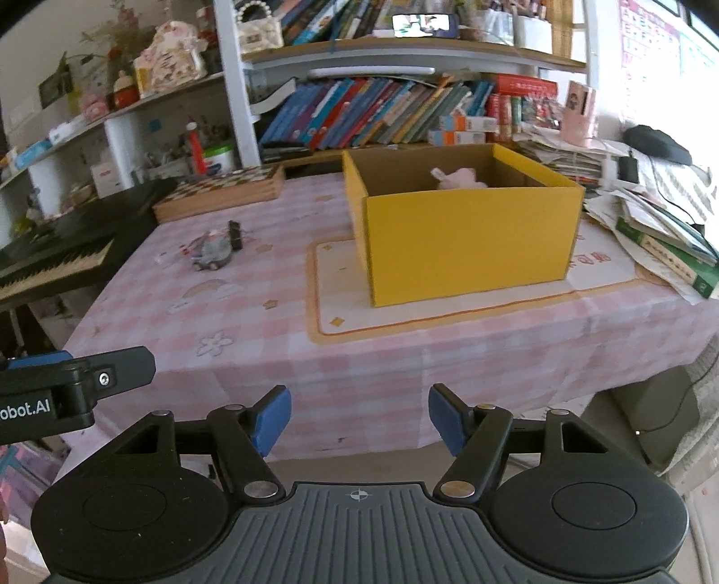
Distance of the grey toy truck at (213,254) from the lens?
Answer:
0.434 m.
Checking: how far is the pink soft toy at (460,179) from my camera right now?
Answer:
0.438 m.
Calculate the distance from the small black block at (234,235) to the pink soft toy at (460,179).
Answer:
0.342 m.
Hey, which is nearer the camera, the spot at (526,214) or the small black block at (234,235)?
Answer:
The spot at (526,214).
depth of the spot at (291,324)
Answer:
0.341 m.
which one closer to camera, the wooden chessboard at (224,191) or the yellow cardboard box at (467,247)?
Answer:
The yellow cardboard box.
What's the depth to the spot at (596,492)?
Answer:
0.047 m.
